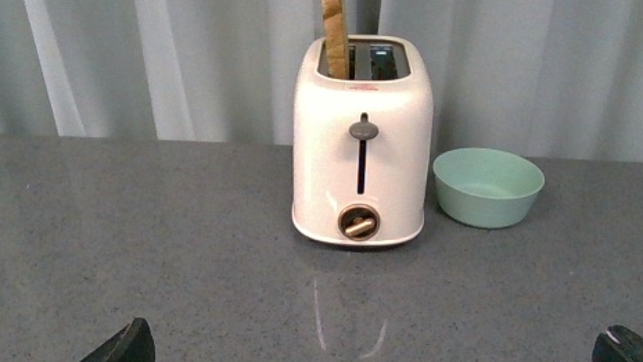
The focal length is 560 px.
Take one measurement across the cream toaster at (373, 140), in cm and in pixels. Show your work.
Real span ≈ 12.2 cm
Endpoints: (293, 139), (429, 141)
Span in pixels = √((429 - 293)² + (141 - 139)²) = 136 px
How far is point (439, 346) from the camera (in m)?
0.44
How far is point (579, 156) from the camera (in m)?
0.75
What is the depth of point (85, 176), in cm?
70.0
